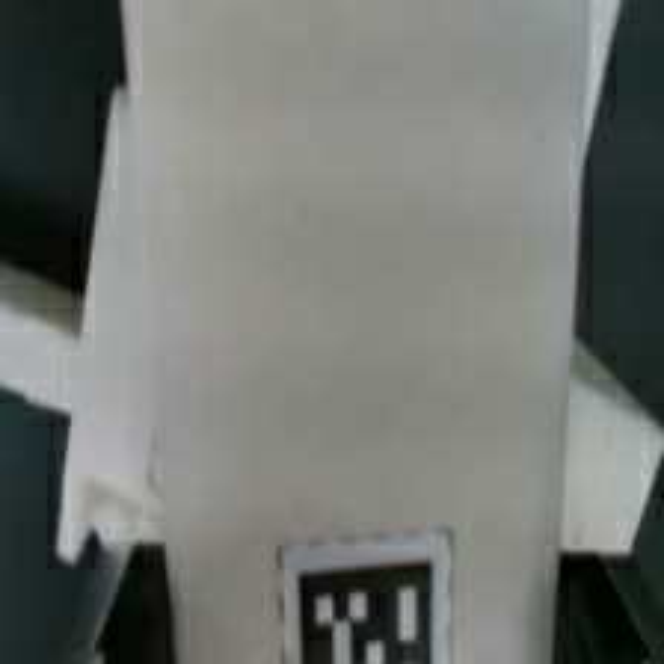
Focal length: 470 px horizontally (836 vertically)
A straight line from the surface at <576, 576> to the surface at <4, 594> would be 24.8cm long.
The additional distance from the camera to the surface at <4, 594>, beyond the surface at <573, 576>, is 14.2cm.
The z-distance from the camera to the surface at <576, 576> is 7.8cm.
